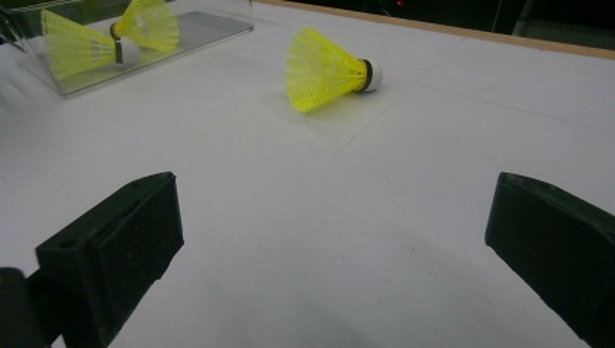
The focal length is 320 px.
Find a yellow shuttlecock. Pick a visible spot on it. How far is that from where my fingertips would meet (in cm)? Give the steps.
Where the fingertips would meet: at (331, 198), depth ≈ 11.2 cm
Yellow shuttlecock: at (145, 25), depth ≈ 32.2 cm
Ahead = object depth − fingertip depth = 32.2 − 11.2 = 21.0 cm
Right of the fingertips ≈ -17.4 cm
Down from the fingertips ≈ -16.3 cm
Total distance = √(ahead² + right² + down²) = √(21.0² + (-17.4)² + (-16.3)²) = 31.8 cm
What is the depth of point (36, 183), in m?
0.21
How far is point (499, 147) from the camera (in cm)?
21.8
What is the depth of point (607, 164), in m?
0.20
